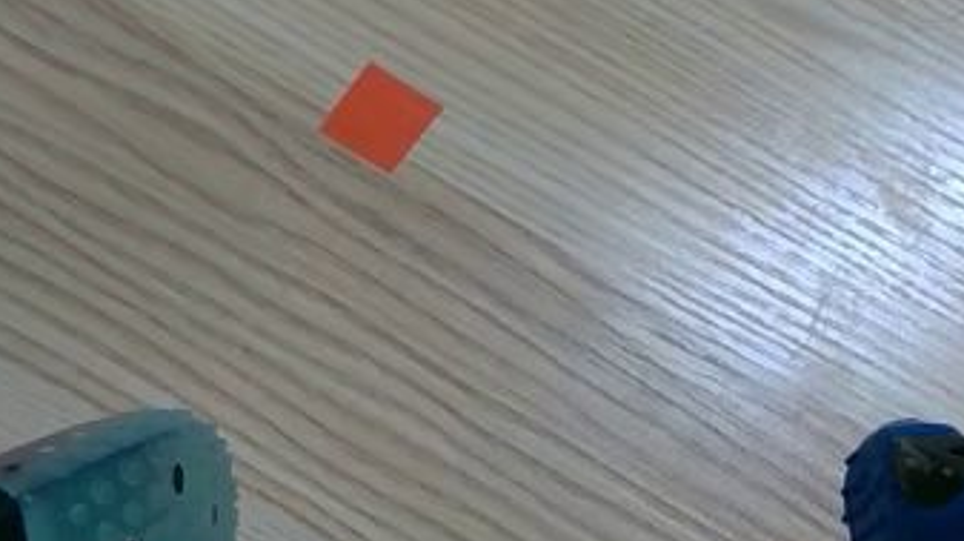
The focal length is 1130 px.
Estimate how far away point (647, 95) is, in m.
0.27
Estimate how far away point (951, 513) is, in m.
0.11
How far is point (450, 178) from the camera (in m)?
0.26
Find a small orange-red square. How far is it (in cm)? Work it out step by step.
Location: (381, 118)
Edge pixels: (345, 95), (414, 141)
Apparent span = √((414 - 345)² + (141 - 95)²) = 83 px
Actual span ≈ 1.9 cm
Depth = focal length × actual span / apparent span = 1130 × 1.9 / 83 = 25.9 cm
